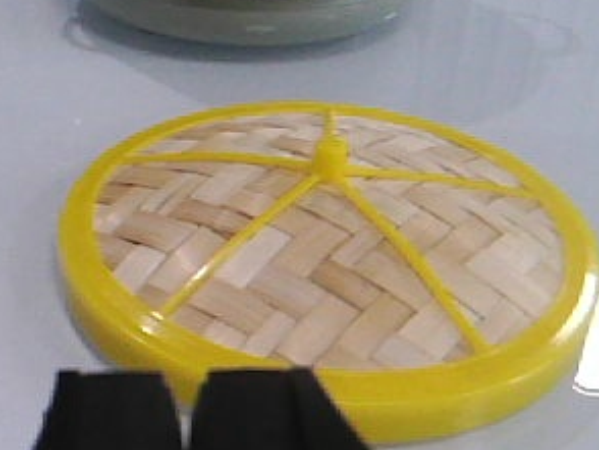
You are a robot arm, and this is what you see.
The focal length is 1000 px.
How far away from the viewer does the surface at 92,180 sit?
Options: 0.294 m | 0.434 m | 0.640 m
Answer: 0.434 m
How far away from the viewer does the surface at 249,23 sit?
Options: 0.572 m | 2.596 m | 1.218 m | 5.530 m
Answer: 0.572 m
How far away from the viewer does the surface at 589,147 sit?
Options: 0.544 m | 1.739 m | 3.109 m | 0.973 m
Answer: 0.544 m
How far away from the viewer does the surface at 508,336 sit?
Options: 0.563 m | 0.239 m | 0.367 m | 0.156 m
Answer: 0.367 m
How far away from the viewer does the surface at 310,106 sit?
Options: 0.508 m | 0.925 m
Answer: 0.508 m
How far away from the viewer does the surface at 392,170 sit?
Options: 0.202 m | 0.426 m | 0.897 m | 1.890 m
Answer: 0.426 m
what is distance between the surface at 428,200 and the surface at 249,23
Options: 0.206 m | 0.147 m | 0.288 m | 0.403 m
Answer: 0.206 m
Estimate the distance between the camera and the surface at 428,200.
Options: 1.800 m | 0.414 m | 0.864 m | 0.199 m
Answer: 0.414 m
